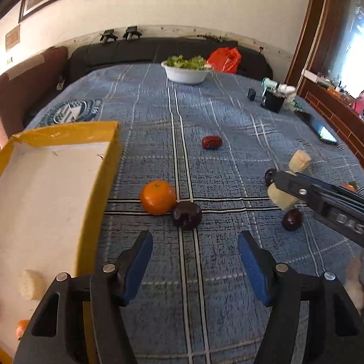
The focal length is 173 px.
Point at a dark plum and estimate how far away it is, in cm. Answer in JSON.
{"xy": [187, 215], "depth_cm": 15.7}
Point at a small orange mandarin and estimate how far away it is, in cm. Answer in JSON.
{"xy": [158, 197], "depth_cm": 15.8}
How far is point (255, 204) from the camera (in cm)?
20.1
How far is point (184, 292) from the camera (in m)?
0.129
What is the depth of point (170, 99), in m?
0.334
